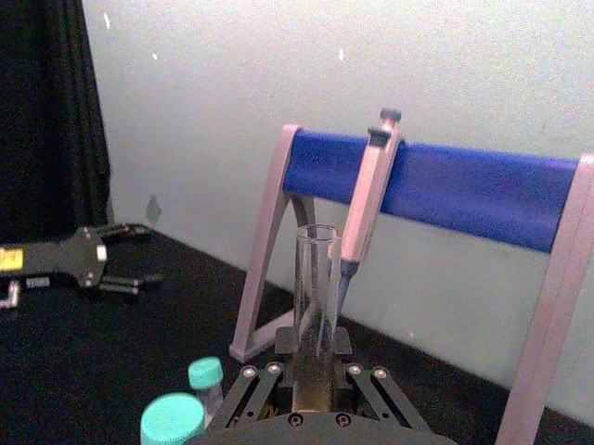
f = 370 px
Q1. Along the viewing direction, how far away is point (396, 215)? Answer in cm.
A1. I'd say 32.8 cm.

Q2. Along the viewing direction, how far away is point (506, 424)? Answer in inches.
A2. 10.4 in, roughly.

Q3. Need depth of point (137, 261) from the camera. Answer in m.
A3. 0.684 m from the camera.

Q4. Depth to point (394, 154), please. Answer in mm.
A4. 322 mm or so.

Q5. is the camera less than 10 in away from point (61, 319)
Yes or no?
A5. no

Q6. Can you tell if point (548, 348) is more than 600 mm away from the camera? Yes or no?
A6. no

